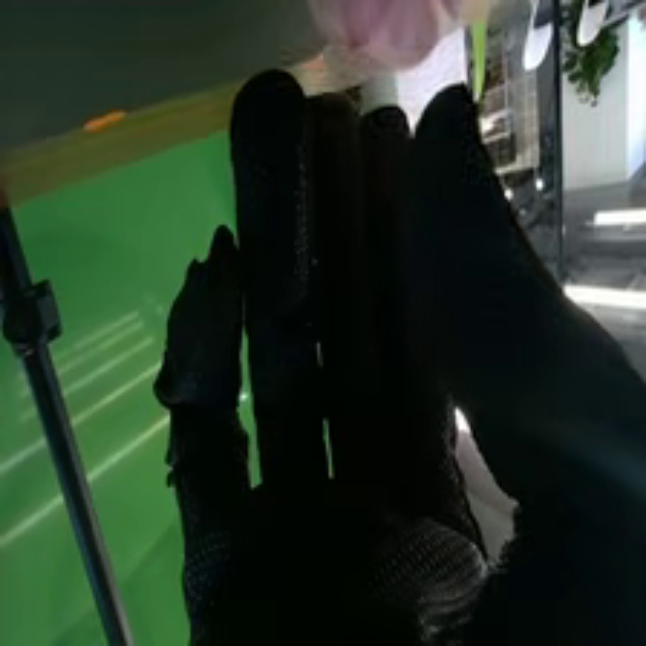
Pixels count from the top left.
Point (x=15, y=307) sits 28.2 cm from the camera.
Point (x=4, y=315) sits 28.1 cm from the camera.
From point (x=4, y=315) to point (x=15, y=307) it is 1.0 cm.
